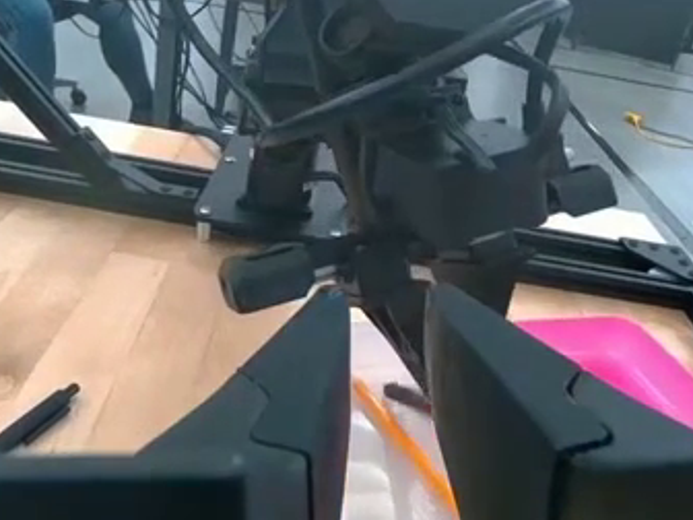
After a 0.4 m push forward along its pointing axis, is the end effector still shy of the orange pencil at (376, 409)? (Y/N)
Answer: N
What two moves in the plane at right angles to the fingers would put the TCP in line with the black pen at (50, 411)? Reply in plain English.
Answer: Pointing the fingers straight at the black pen at (50, 411) calls for a shift of 0.161 m to the left and 0.170 m down.
Approach-axis distance from fingertips to the black pen at (50, 411), please. Reply in plain English.
Answer: Along where the gripper points, the separation between its tips and the black pen at (50, 411) is 0.199 m.
Seen from my wrist camera, is the orange pencil at (376, 409) above or below my line, and how far? Reply in plain English.
Answer: The vertical component of the orange pencil at (376, 409)'s offset from the gripper axis, in the wrist image, is 0.200 m down.
